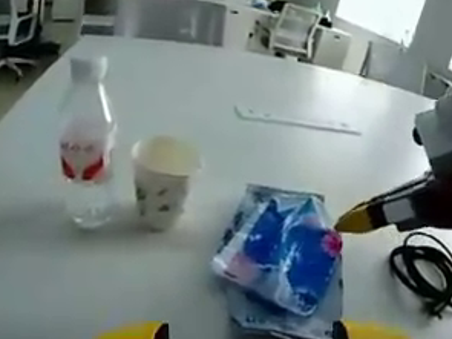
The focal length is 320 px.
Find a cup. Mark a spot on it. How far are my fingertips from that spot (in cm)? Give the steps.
Where the fingertips would meet: pixel (245, 308), depth ≈ 12.4 cm
Cup: pixel (166, 161), depth ≈ 33.7 cm
Ahead = object depth - fingertip depth = 33.7 - 12.4 = 21.3 cm
Right of the fingertips ≈ -8.9 cm
Down from the fingertips ≈ -7.4 cm
Total distance = √(ahead² + right² + down²) = √(21.3² + (-8.9)² + (-7.4)²) = 24.2 cm
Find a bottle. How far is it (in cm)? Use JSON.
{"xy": [86, 140], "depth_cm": 25.2}
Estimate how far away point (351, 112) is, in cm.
83.7
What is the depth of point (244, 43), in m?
3.262
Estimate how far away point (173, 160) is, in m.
0.337
